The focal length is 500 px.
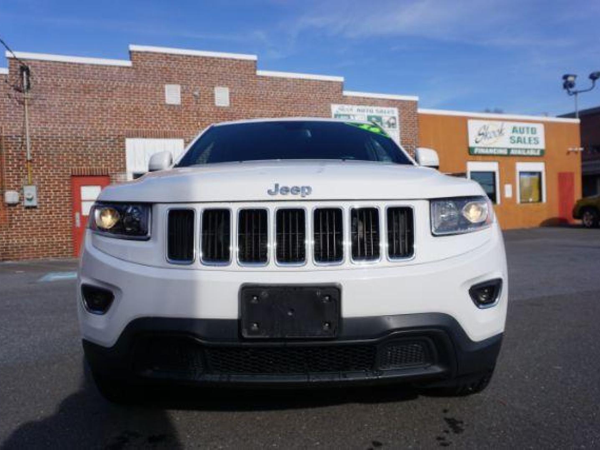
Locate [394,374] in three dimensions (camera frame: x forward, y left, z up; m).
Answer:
(2.11, -0.40, -0.63)

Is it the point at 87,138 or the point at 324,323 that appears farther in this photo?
the point at 87,138

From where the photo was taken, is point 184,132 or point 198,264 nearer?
point 198,264

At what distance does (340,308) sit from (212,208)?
0.70m

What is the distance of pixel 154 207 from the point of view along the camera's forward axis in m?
2.26

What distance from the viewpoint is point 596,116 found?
4343 centimetres

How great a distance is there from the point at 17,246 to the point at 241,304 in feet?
40.9

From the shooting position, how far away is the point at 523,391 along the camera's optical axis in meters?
2.85

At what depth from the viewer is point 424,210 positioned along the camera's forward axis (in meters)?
2.26

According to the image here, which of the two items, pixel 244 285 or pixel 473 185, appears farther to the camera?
pixel 473 185

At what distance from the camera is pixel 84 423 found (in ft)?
8.22

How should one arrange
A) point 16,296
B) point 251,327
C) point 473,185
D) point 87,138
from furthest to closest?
point 87,138
point 16,296
point 473,185
point 251,327

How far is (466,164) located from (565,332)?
15.6 meters

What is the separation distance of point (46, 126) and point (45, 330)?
32.3ft

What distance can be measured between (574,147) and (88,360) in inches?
917

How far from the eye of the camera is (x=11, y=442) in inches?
91.9

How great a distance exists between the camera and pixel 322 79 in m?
15.9

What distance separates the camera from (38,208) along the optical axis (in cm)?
1274

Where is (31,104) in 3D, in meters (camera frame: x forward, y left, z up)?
(12.56, 6.69, 2.99)

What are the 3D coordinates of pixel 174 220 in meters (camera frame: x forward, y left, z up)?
(2.23, 0.56, 0.02)

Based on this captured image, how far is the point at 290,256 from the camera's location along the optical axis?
2149 mm

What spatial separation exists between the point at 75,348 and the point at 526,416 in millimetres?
3198

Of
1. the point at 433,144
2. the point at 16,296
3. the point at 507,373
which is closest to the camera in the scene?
the point at 507,373
